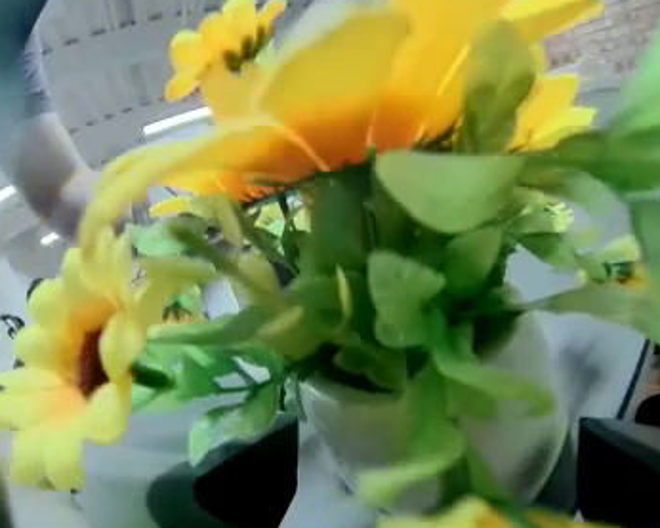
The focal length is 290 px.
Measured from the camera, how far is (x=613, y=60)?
0.774 meters

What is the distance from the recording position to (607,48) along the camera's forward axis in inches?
30.54

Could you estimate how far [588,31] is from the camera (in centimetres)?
82.2

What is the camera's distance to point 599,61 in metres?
0.840
